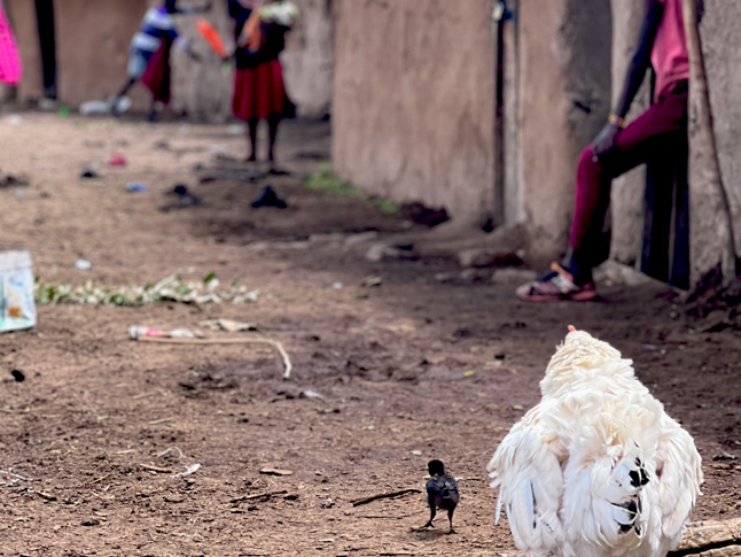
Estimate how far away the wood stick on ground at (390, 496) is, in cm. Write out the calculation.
Edges: (351, 503), (420, 488)
Actual span ≈ 23.6 cm
Span in pixels = √((420 − 351)² + (503 − 488)²) = 71 px
Focal length ≈ 1360 px
Depth = focal length × actual span ÷ span in pixels = 1360 × 23.6 ÷ 71 = 452.1 cm
